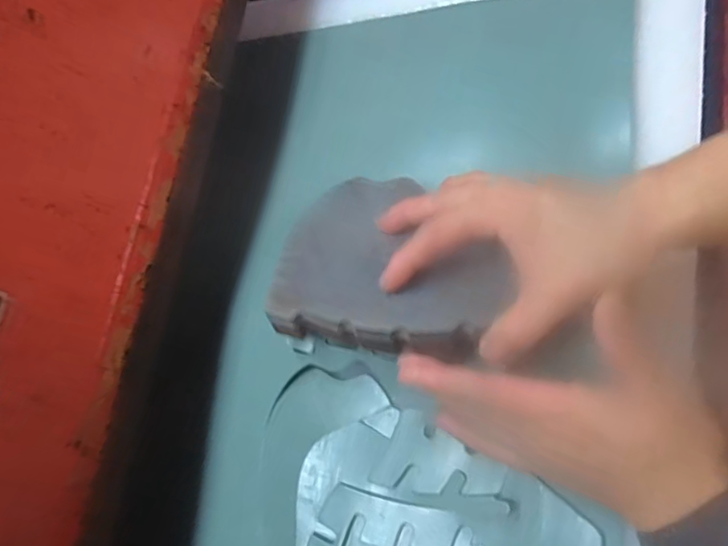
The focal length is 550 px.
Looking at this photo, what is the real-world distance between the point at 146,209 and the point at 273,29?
23.0 cm

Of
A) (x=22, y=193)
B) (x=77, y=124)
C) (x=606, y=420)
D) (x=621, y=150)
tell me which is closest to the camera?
(x=606, y=420)

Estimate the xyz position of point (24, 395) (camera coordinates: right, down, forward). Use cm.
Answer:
(-17.3, 6.2, 28.0)

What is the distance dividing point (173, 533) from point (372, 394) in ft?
0.51

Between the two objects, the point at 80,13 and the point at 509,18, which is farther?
the point at 509,18

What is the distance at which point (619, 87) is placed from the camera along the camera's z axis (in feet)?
1.23

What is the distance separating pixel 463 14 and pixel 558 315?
0.909ft

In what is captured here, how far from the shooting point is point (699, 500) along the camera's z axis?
0.23m

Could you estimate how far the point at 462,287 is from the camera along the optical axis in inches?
11.09

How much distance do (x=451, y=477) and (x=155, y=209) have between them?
24.2 cm

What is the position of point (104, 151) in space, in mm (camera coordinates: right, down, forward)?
(-152, -72, 323)

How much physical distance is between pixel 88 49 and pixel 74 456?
0.23m

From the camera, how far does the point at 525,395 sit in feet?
0.80

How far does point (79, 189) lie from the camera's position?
30.7 cm

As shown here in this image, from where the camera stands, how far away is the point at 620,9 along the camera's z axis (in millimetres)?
370

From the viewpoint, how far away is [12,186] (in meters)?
0.27

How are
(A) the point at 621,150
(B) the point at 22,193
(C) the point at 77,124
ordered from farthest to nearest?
(A) the point at 621,150 → (C) the point at 77,124 → (B) the point at 22,193

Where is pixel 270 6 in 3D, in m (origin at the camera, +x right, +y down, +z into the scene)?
(-0.085, -0.242, 0.500)

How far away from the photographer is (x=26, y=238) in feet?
0.92

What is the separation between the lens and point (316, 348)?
33.2 centimetres

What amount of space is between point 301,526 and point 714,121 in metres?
0.37

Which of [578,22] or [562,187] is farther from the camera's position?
[578,22]

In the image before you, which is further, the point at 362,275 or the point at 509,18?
the point at 509,18
